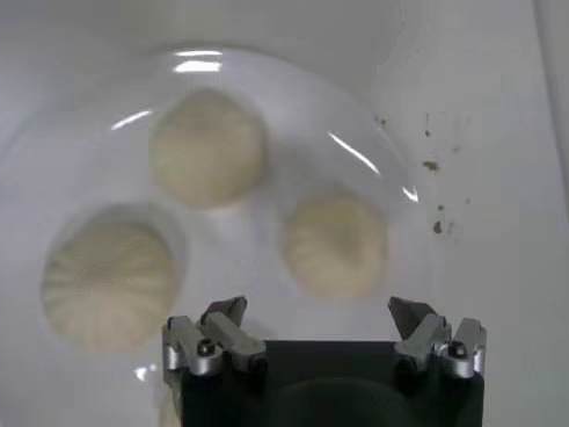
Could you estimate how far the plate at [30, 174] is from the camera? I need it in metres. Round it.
0.25 m
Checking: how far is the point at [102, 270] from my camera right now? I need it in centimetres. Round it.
23 cm
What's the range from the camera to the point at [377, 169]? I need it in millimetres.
317 mm
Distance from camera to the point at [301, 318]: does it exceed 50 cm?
no
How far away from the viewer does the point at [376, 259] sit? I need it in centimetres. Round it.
31 cm
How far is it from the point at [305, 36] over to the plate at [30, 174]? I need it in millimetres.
240 mm
